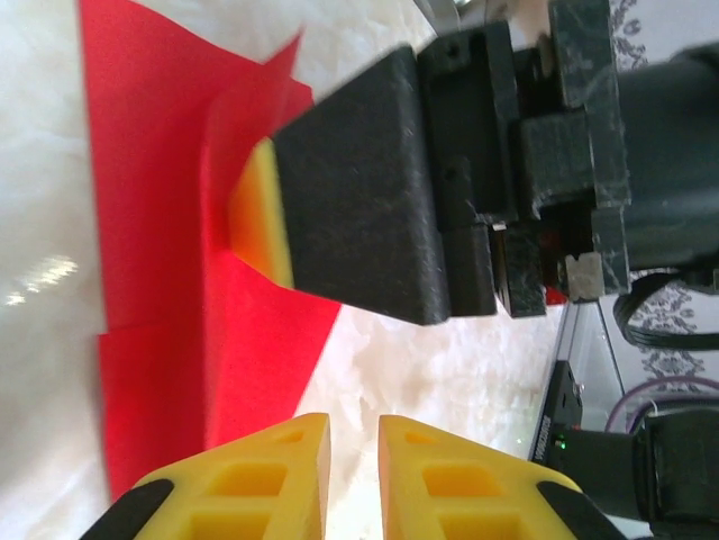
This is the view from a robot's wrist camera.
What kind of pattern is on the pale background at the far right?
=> Dark, ornate floral swirls
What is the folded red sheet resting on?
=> The red sheet is lying on a shiny, whitish surface.
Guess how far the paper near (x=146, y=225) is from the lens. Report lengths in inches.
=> About 5.1 inches
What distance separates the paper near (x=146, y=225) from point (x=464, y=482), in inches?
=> About 4.3 inches
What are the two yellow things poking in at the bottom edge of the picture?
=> They are the fingers of a robot gripper.
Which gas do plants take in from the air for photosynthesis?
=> Carbon dioxide
